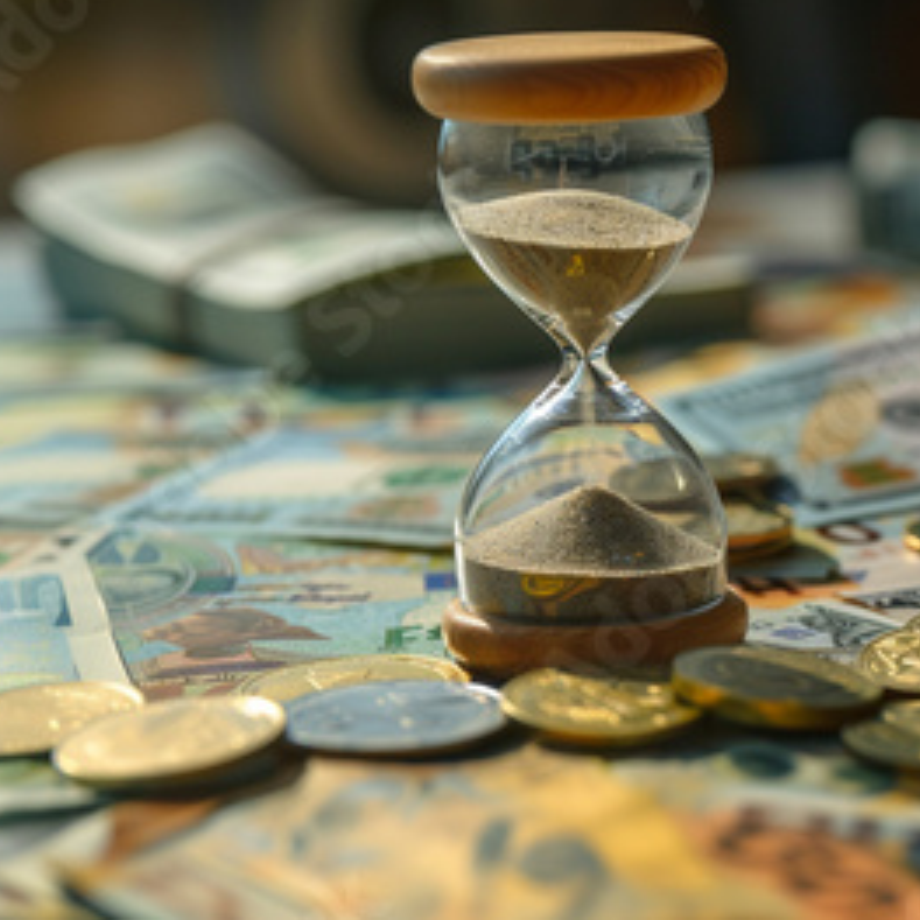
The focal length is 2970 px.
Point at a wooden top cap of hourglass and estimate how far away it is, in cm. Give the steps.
Pixel: (568, 78)
Edges: (414, 82), (725, 71)
Span in the image = √((725 − 414)² + (82 − 71)²) = 311 px
Physical span ≈ 2.9 cm
Depth = focal length × physical span / span in the image = 2970 × 2.9 / 311 = 27.7 cm
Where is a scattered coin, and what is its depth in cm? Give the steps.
Pixel: (348, 676)
Edges: (236, 687), (460, 666)
Span in the image = √((460 − 236)² + (687 − 666)²) = 225 px
Physical span ≈ 2.2 cm
Depth = focal length × physical span / span in the image = 2970 × 2.2 / 225 = 29.0 cm
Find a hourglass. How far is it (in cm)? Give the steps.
Pixel: (582, 271)
Edges: (568, 33), (596, 662)
Span in the image = √((596 − 568)² + (662 − 33)²) = 630 px
Physical span ≈ 6.1 cm
Depth = focal length × physical span / span in the image = 2970 × 6.1 / 630 = 28.8 cm
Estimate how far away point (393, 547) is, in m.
0.355
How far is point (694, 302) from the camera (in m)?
0.491
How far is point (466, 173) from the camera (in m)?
0.287
